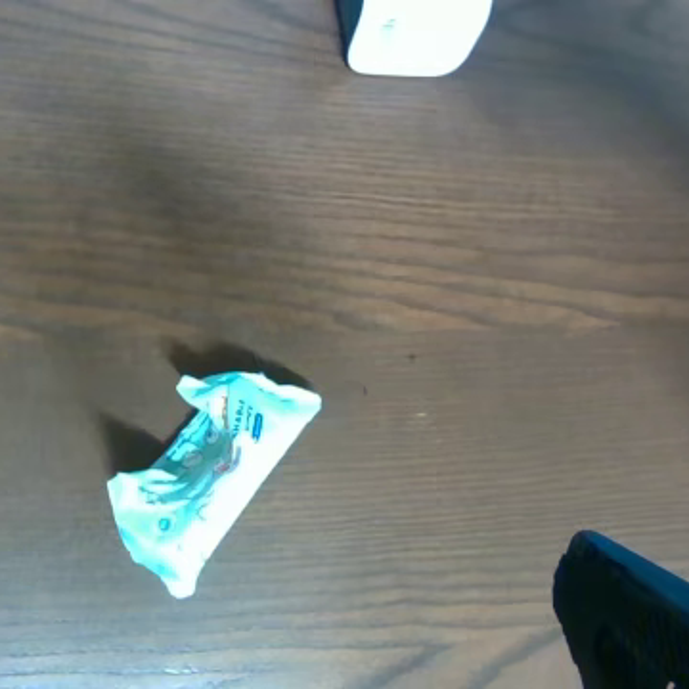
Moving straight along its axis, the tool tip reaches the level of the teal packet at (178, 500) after 163 mm.
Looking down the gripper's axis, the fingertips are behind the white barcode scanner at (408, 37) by 381 mm.
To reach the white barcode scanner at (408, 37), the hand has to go right.
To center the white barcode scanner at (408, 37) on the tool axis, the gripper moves 97 mm right and 75 mm up.
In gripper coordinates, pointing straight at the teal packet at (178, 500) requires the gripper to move down.
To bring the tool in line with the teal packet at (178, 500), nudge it left.
